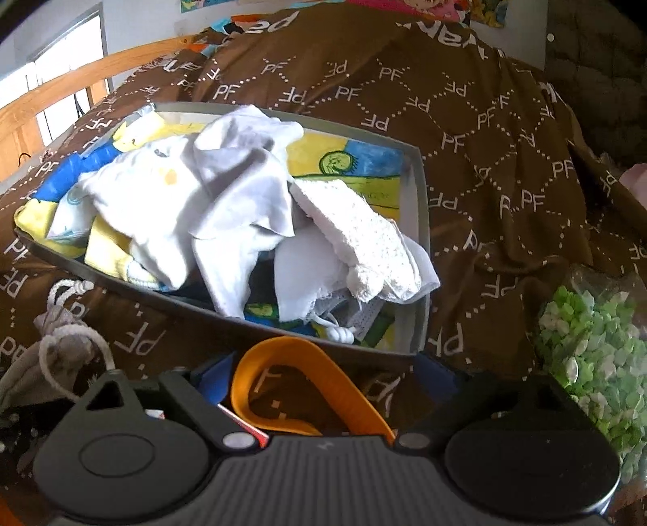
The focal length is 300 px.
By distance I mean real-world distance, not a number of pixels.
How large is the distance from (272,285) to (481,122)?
1.091 feet

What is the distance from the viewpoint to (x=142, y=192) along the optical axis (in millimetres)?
141

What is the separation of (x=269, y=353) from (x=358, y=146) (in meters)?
0.256

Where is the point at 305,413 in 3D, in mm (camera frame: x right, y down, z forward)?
(-13, 76, 159)

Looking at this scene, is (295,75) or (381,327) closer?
(381,327)

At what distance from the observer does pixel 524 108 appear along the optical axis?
0.298 meters

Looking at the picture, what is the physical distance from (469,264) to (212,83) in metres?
0.413

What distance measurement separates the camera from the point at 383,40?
341 mm

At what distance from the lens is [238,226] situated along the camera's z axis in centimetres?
15.1

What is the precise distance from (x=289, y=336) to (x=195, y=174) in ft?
0.357

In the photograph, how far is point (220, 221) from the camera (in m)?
0.144

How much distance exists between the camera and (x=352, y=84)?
1.128 feet

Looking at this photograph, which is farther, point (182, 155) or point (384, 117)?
point (384, 117)

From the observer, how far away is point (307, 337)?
0.147 meters

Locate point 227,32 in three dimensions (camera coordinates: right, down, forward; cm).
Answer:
(-27.1, -66.8, 56.8)

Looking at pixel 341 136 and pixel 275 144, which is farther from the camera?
pixel 341 136

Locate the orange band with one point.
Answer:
[310,373]

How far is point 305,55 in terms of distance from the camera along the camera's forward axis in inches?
13.88
